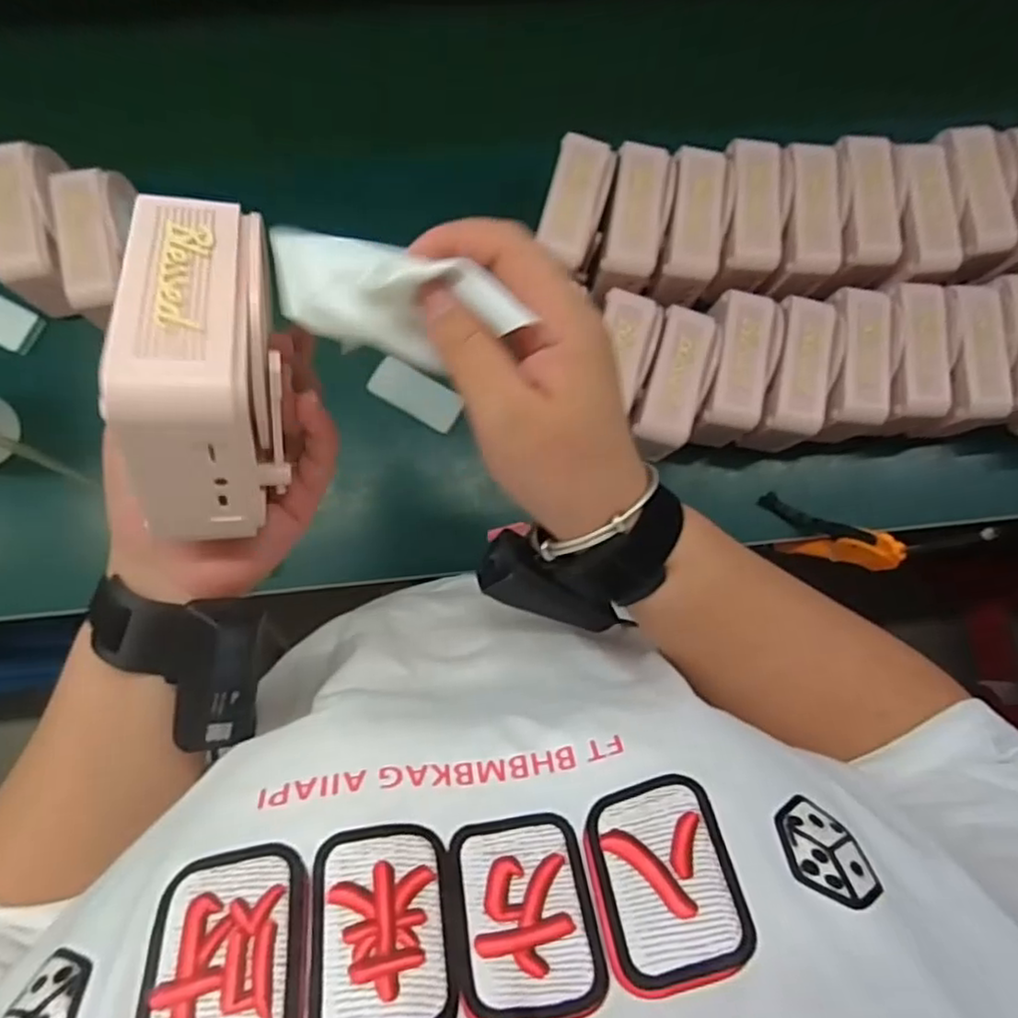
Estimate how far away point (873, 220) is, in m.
0.608
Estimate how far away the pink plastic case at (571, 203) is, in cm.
62.1
